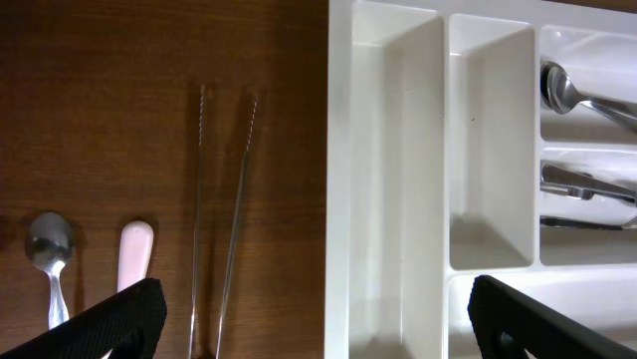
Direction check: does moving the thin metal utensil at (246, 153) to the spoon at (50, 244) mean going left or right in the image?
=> left
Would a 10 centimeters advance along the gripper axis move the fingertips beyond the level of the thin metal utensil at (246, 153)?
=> no
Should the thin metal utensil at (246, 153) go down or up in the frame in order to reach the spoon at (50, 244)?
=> down
